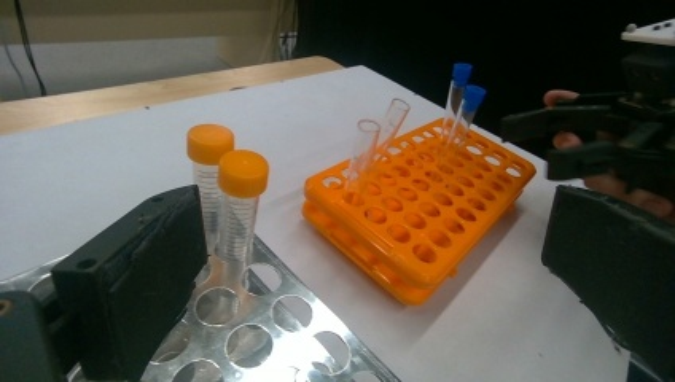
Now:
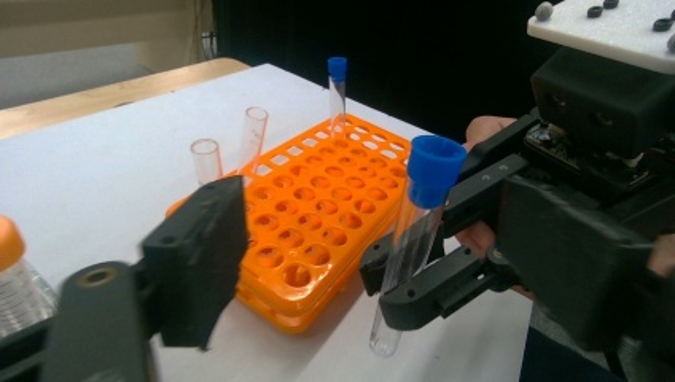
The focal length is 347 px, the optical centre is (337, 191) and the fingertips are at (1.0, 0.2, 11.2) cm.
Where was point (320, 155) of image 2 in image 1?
[430, 152]
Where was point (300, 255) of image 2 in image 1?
[425, 236]
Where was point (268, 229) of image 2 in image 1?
[394, 210]
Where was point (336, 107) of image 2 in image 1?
[447, 112]
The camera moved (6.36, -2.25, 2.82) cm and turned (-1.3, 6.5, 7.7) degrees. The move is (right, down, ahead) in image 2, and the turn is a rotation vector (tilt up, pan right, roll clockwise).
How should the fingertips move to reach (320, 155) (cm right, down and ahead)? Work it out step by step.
In image 1: (430, 152)
Lens distortion: small
Without the rotation = (430, 152) rotated by (1.3, -6.5, -7.7) degrees = (383, 136)
Parallax in x = 383 - 320 = 63 px
Pixels from centre = 383 - 337 = 46 px
Depth = (focal length * move right - pixels from centre * move ahead) / parallax = (347 * 6.36 - 46 * 2.82) / 63 = (2206.92 - 129.72) / 63 = 2077.2 / 63 = 33.0 cm
Right of the camera = (x - centre x) * depth / focal length = (320 - 337) * 33.0 / 347 = -1.6 cm
Down from the camera = (y - centre y) * depth / focal length = (155 - 191) * 33.0 / 347 = -3.4 cm
From the fingertips = (right, down, depth) - fingertips = (-1.6, -3.4, 33.0) - (1.0, 0.2, 11.2) = (-2.6, -3.6, 21.8) cm
Would the fingertips close on that exact spot? no
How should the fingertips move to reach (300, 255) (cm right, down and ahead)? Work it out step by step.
In image 1: (425, 236)
Lens distortion: small
Without the rotation = (425, 236) rotated by (1.3, -6.5, -7.7) degrees = (389, 218)
Parallax in x = 389 - 300 = 89 px
Pixels from centre = 389 - 337 = 52 px
Depth = (focal length * move right - pixels from centre * move ahead) / parallax = (347 * 6.36 - 52 * 2.82) / 89 = (2206.92 - 146.64) / 89 = 2060.28 / 89 = 23.1 cm
Right of the camera = (x - centre x) * depth / focal length = (300 - 337) * 23.1 / 347 = -2.5 cm
Down from the camera = (y - centre y) * depth / focal length = (255 - 191) * 23.1 / 347 = 4.3 cm
From the fingertips = (right, down, depth) - fingertips = (-2.5, 4.3, 23.1) - (1.0, 0.2, 11.2) = (-3.5, 4.1, 11.9) cm
Would the fingertips close on that exact spot? no
